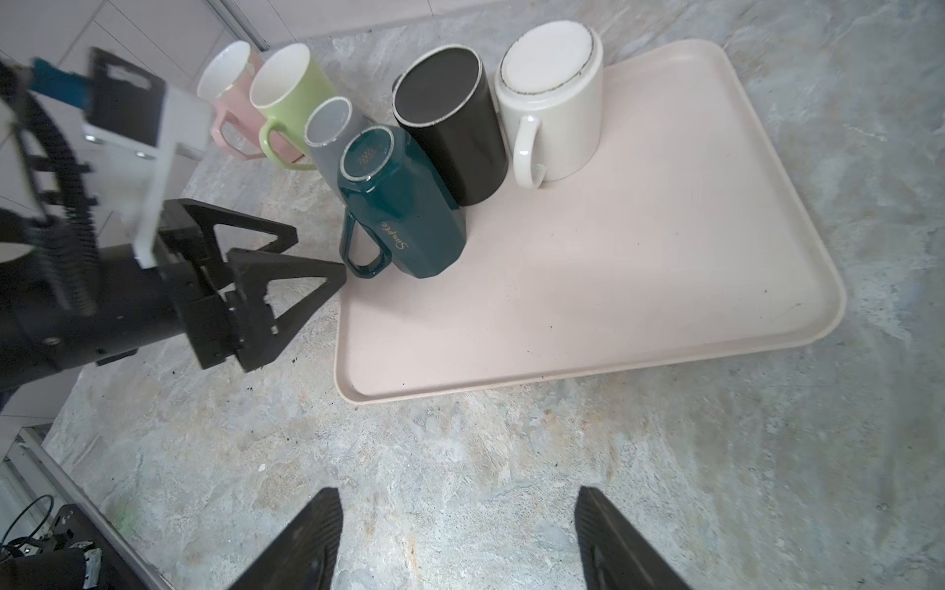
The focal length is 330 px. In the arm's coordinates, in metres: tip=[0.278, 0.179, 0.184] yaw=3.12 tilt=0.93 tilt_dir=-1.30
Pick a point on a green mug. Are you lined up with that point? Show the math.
Green mug: pixel (297, 87)
Where the gripper would land if it went straight down: (535, 485)
Offset right in the image ≈ -0.190 m
Offset up in the image ≈ 0.347 m
Image right, in the arm's axes = (cos(yaw), sin(yaw)) = (cos(3.12), sin(3.12)) = (-1.000, 0.022)
Image up, in the arm's axes = (-sin(yaw), cos(yaw)) = (-0.022, -1.000)
Move = offset right × image right + offset up × image up = -0.190 × (-1.000, 0.022) + 0.347 × (-0.022, -1.000) = (0.182, -0.351) m
New position = tip + move = (0.278, 0.179) + (0.182, -0.351) = (0.460, -0.172) m
Length of the move = √(0.182² + (-0.351)²) = 0.395 m
Lined up (within 0.02 m)? 0.395 ≥ 0.02, so no
